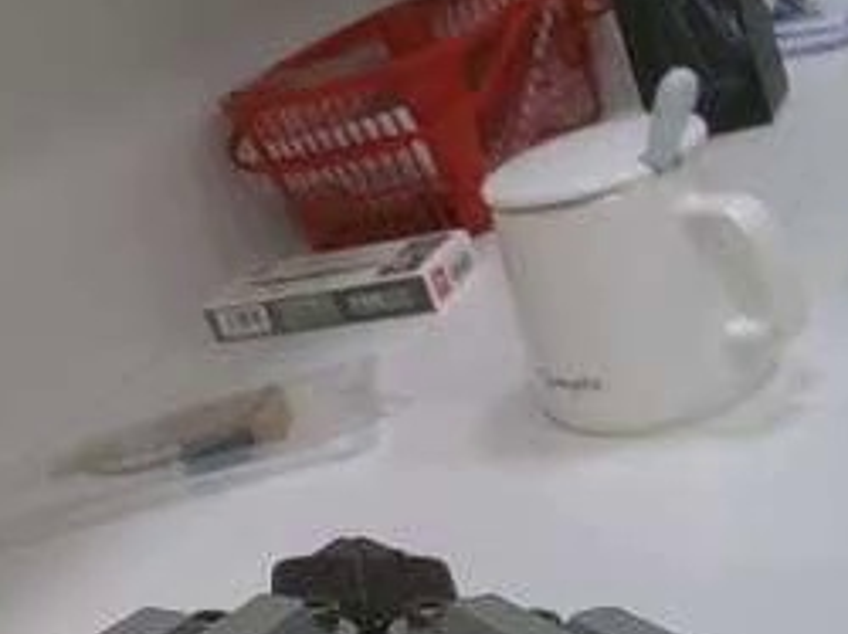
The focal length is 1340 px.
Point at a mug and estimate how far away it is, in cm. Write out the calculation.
Position in the image: (659, 296)
Edges: (516, 304), (783, 238)
Size in pixels = √((783 - 516)² + (304 - 238)²) = 275 px
Real size ≈ 9.7 cm
Distance = focal length · real size / size in pixels = 1340 · 9.7 / 275 = 47.3 cm
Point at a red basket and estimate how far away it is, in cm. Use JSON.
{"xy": [378, 127], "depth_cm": 75.4}
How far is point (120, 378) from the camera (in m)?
0.764
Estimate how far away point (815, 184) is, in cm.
65.6
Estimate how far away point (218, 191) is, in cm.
84.4
